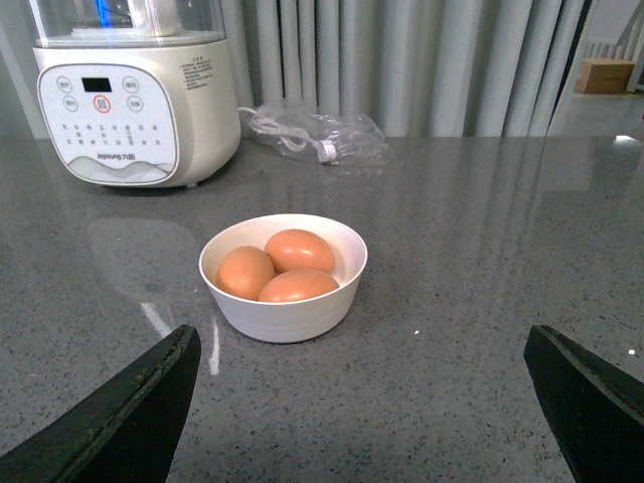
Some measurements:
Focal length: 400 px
Give me a length estimate for the egg near (x=303, y=284). Give it in meters.
Answer: 0.047
how far away is the bowl near (x=298, y=321) from the camera in this shot
Give it in meters.
Answer: 0.248
How far is the bowl near (x=298, y=321) from the egg near (x=303, y=284)? Give it in meters.
Answer: 0.024
